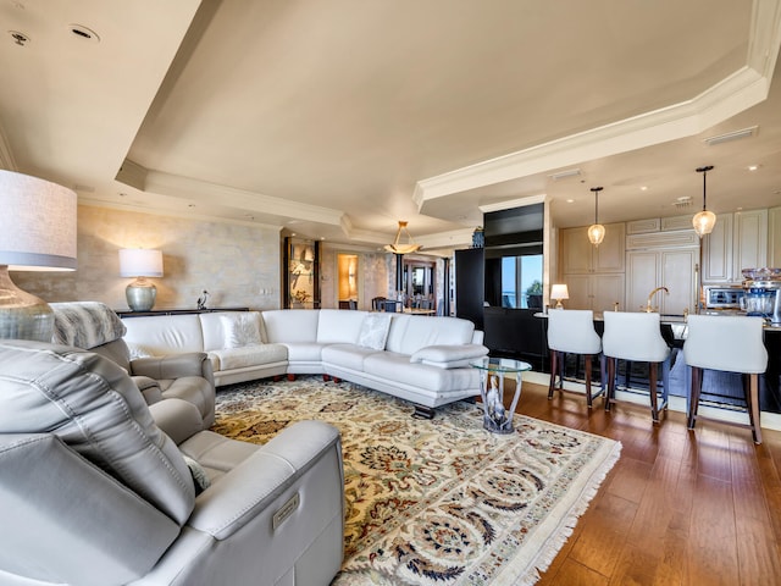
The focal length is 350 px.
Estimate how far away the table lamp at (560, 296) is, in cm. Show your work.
Endpoints: (559, 283), (559, 308)
Real size ~ 30.9 cm
Size in the image = 308 - 283 = 25 px
Depth = focal length * real size / size in the image = 350 * 30.9 / 25 = 432.6 cm
